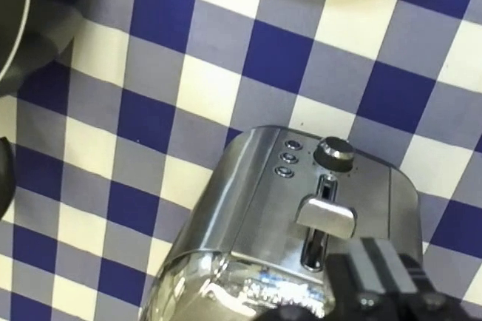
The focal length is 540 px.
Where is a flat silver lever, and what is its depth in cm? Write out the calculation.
Position in the image: (326, 216)
Endpoints: (299, 208), (354, 226)
Apparent span = √((354 − 299)² + (226 − 208)²) = 58 px
Actual span ≈ 2.9 cm
Depth = focal length × actual span ÷ apparent span = 540 × 2.9 ÷ 58 = 27.0 cm
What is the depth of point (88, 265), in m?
0.507
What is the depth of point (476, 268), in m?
0.428
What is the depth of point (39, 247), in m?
0.508
